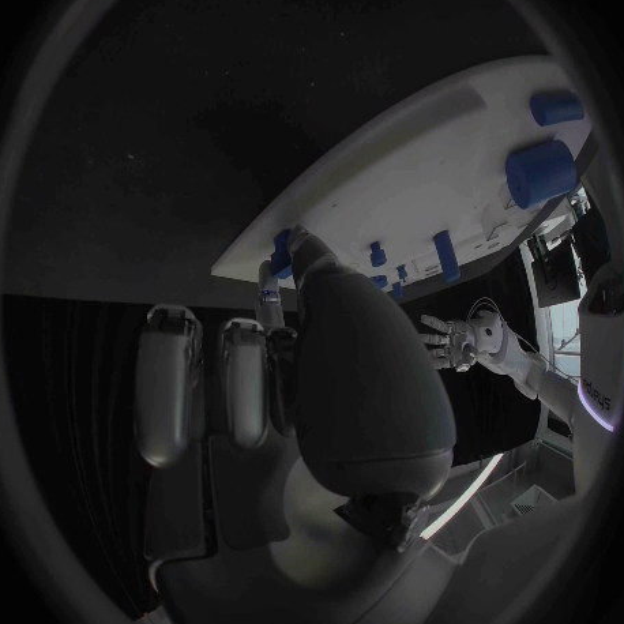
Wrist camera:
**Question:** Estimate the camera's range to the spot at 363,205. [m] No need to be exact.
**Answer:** 0.10 m.

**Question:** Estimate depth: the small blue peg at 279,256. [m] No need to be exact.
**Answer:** 0.13 m.

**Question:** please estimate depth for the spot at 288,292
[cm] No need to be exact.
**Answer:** 29 cm.

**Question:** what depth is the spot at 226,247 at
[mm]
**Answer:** 144 mm.

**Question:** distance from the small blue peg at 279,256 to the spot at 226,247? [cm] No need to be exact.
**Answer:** 5 cm.

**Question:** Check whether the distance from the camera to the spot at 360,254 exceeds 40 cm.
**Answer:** No.

